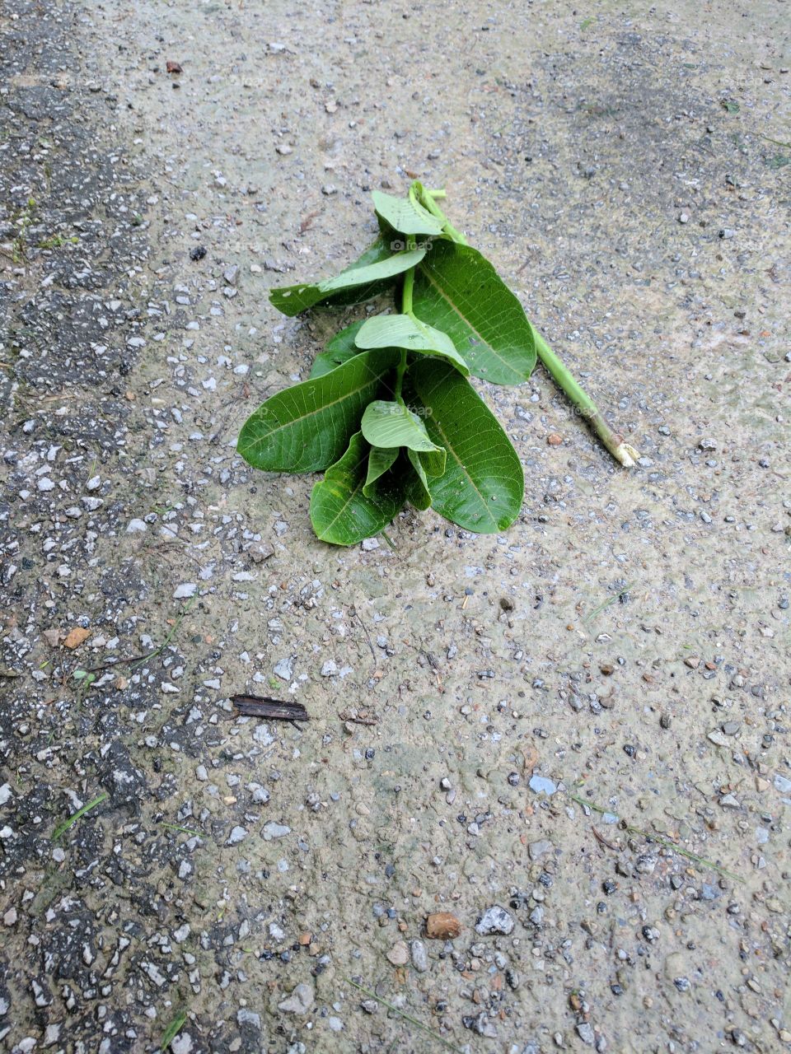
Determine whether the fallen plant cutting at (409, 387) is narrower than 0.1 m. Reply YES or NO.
NO

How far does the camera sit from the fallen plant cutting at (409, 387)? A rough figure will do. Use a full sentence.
From the look of it, the fallen plant cutting at (409, 387) is 0.73 m from the camera.

